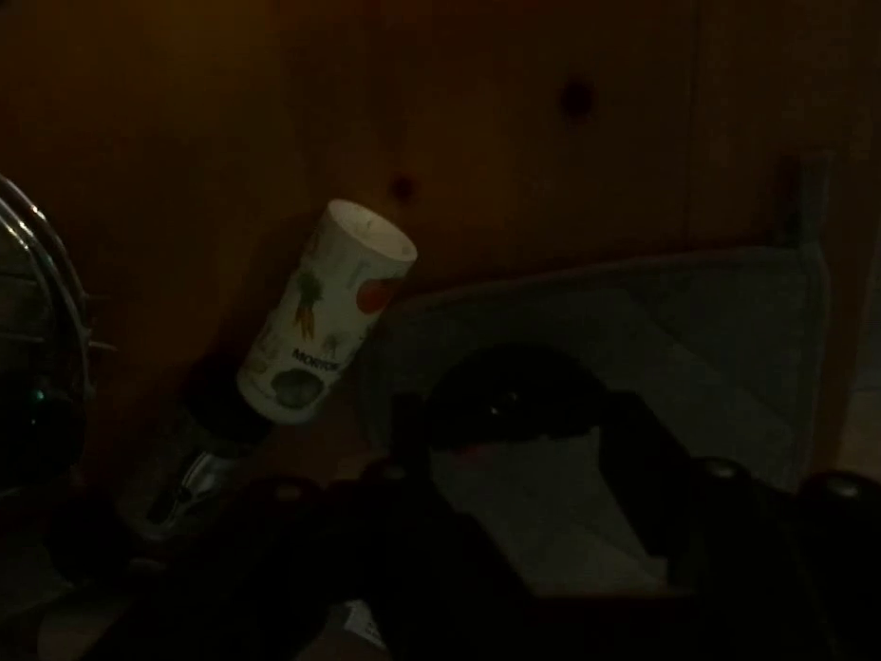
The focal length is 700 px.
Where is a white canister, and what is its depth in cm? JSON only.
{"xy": [359, 254], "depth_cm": 26.2}
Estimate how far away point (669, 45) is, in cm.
26.0
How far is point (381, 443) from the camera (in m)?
0.347
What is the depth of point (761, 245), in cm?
29.4
